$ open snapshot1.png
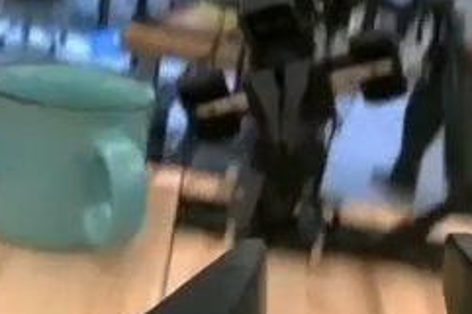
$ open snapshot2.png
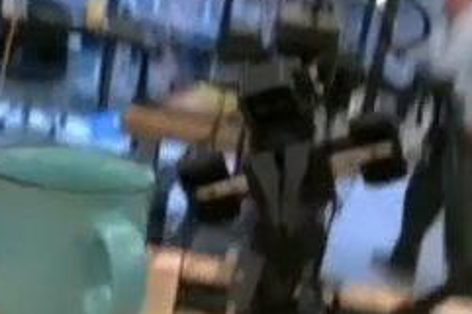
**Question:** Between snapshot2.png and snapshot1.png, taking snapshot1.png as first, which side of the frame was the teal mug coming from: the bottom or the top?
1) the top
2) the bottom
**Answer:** 1

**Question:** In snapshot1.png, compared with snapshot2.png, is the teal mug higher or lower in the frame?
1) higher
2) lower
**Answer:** 1

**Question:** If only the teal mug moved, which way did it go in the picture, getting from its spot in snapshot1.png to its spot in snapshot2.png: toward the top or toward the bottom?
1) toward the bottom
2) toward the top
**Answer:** 1

